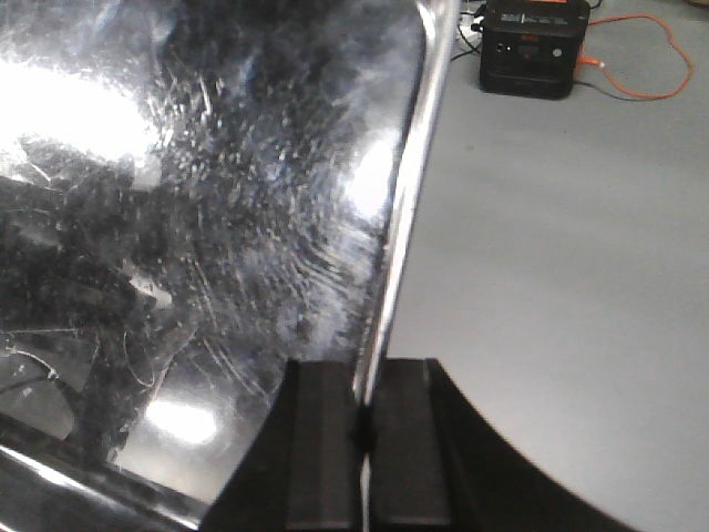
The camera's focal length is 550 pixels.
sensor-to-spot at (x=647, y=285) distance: 1.23 m
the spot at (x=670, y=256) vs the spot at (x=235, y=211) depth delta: 1.14 m
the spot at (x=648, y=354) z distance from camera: 1.18 m
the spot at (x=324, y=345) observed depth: 0.14 m
